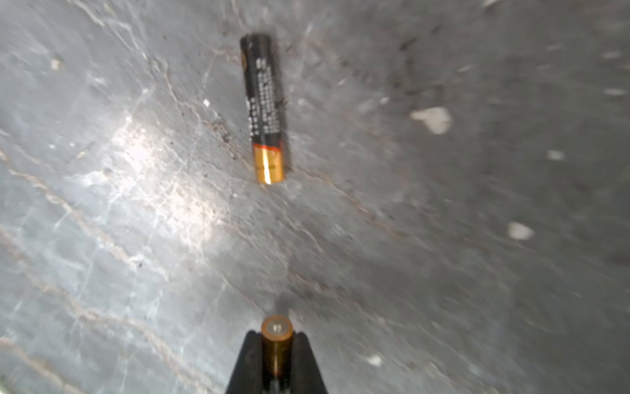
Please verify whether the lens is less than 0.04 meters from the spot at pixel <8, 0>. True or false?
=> false
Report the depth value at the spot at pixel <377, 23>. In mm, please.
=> Approximately 93 millimeters.
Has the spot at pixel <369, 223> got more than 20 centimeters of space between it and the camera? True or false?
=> false
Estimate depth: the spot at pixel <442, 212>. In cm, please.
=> Its depth is about 11.0 centimeters.
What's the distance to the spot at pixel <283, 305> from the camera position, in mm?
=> The depth is 111 millimeters.
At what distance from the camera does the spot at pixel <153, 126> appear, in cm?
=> That's 9.1 centimeters.
